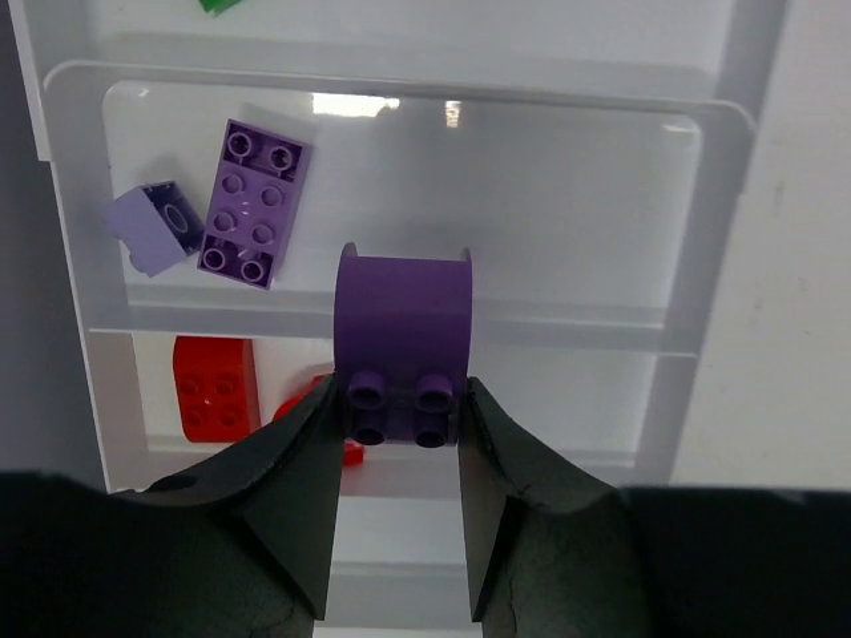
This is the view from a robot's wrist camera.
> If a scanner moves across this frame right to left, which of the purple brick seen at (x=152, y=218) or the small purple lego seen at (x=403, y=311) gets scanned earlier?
the small purple lego
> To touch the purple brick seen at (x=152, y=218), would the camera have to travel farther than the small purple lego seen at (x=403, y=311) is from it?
yes
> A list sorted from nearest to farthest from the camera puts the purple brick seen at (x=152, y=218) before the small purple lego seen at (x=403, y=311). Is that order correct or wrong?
wrong
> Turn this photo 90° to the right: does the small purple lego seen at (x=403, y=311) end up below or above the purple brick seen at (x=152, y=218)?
below
